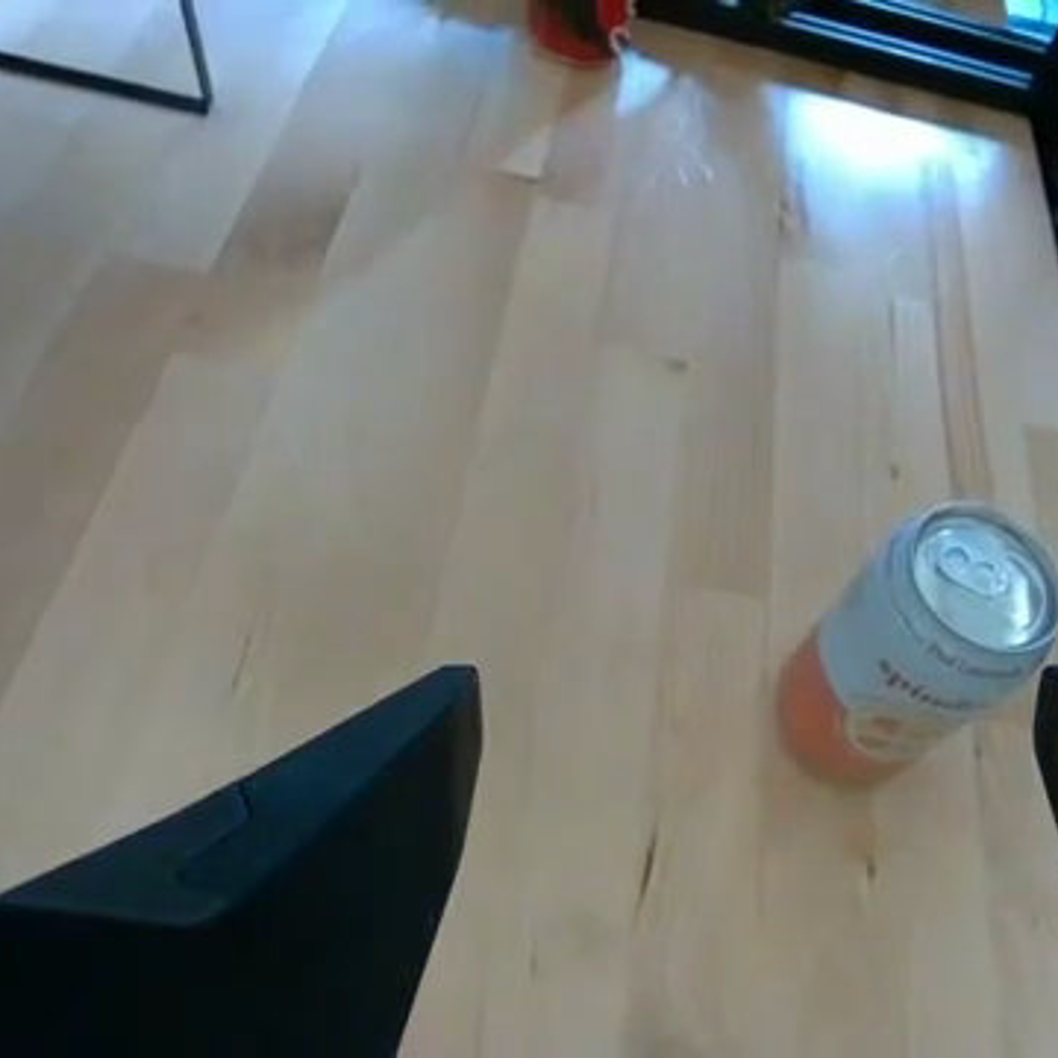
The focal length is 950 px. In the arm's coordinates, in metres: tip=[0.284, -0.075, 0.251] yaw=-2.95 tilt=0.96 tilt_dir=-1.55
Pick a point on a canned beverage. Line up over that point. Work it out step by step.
Canned beverage: pixel (933, 636)
Where the gripper would land: (516, 1012)
Gap right in the image ~ 0.109 m
Gap up in the image ~ 0.094 m
Image right, in the arm's axes = (cos(yaw), sin(yaw)) = (cos(-2.95), sin(-2.95)) = (-0.982, -0.190)
Image up, in the arm's axes = (-sin(yaw), cos(yaw)) = (0.190, -0.982)
Move = gap right * image right + gap up * image up = 0.109 * (-0.982, -0.190) + 0.094 * (0.190, -0.982) = (-0.089, -0.113) m
New position = tip + move = (0.284, -0.075) + (-0.089, -0.113) = (0.195, -0.188) m
Distance to move = sqrt((-0.089)**2 + (-0.113)**2) = 0.144 m
Lined up before moving (within 0.02 m)? 0.144 >= 0.02, so no
